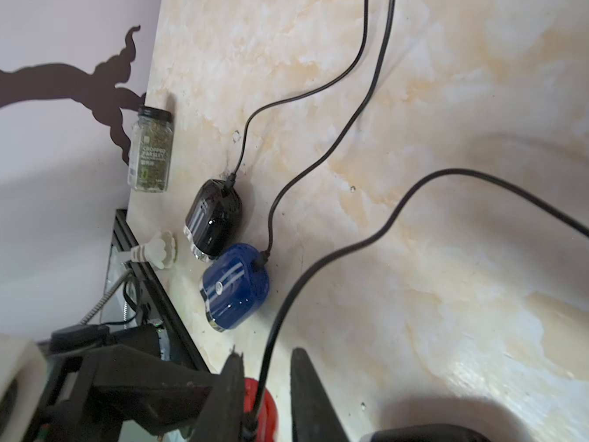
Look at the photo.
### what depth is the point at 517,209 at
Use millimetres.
141 mm or so.

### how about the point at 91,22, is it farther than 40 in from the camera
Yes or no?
no

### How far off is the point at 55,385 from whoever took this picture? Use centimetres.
Looks like 14.2 cm.

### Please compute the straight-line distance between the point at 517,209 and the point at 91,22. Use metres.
approx 0.592 m

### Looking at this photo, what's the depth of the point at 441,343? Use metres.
That's 0.164 m.

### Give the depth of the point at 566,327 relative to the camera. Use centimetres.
The camera is 13.2 cm from the point at 566,327.

